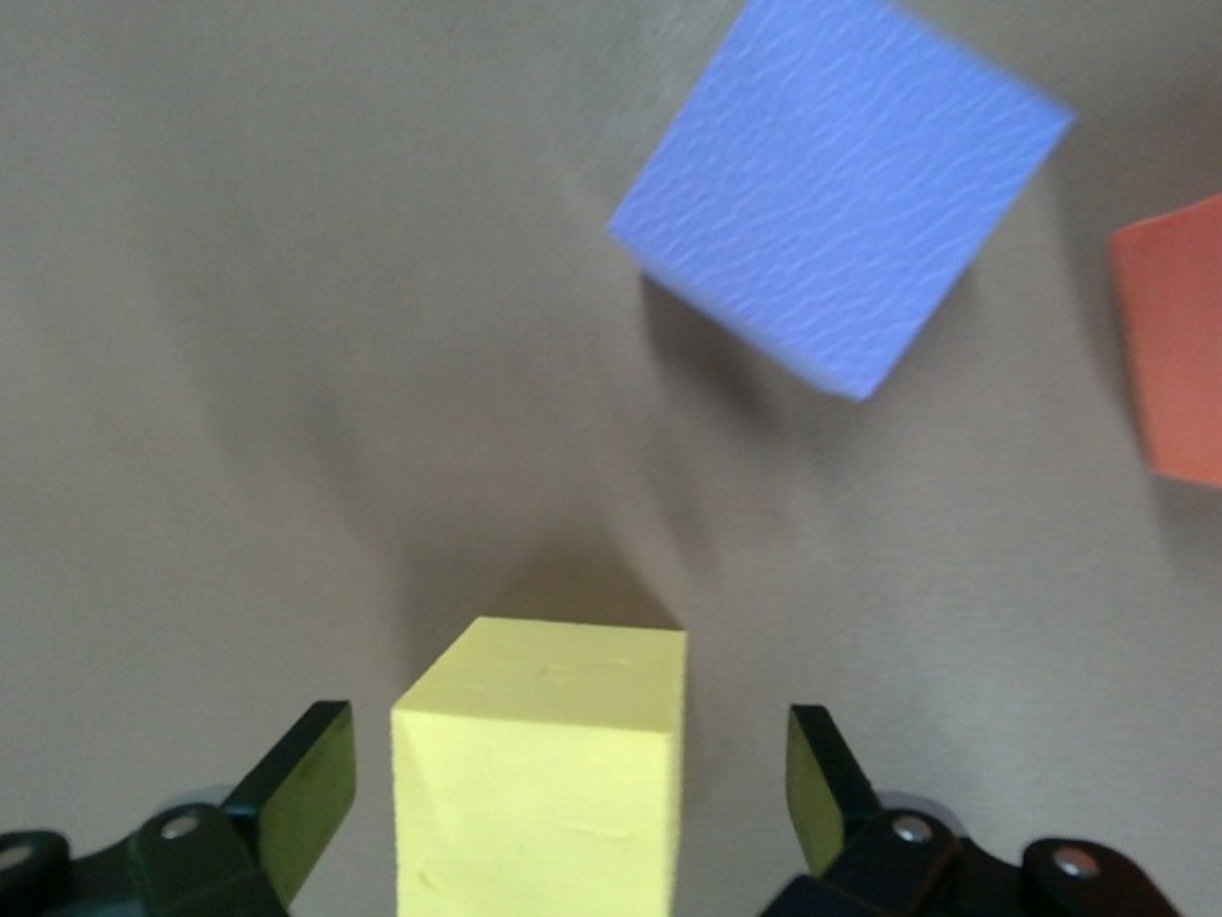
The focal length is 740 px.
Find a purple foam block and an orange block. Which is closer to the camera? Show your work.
Purple foam block: at (846, 153), depth ~ 13.5 cm
Orange block: at (1165, 256), depth ~ 16.5 cm
Comparison: 13.5 < 16.5
Closer to the camera: purple foam block
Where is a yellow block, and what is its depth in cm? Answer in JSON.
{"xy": [541, 734], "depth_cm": 15.9}
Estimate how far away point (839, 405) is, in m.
0.20
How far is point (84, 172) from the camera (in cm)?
22.3
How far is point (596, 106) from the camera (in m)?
0.20
